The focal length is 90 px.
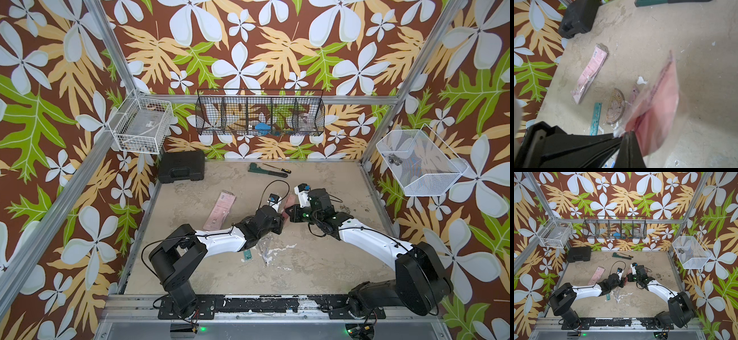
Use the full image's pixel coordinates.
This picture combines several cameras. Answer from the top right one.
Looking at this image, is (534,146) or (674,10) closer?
(534,146)

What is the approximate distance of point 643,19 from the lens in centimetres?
30.5

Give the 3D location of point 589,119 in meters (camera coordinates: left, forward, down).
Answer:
(0.119, 0.312, 0.108)

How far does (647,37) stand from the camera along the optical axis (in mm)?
276

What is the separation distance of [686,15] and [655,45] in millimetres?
97

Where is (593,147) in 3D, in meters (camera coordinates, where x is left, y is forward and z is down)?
(0.035, 0.102, 0.063)

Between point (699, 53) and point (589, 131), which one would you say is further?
point (589, 131)

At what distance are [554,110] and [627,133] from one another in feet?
1.640

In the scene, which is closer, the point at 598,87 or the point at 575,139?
the point at 575,139

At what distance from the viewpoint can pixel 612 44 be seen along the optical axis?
352 mm

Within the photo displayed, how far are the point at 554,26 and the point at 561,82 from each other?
1.118 ft

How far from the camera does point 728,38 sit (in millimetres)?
173

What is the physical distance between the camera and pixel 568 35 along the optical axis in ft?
1.785

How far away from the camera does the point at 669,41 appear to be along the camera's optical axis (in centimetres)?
23.6

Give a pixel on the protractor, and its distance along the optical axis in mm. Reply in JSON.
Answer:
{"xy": [615, 106], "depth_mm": 271}

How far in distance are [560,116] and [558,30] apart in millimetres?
431

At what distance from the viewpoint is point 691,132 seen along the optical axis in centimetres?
16.7

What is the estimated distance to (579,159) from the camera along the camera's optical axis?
0.303ft
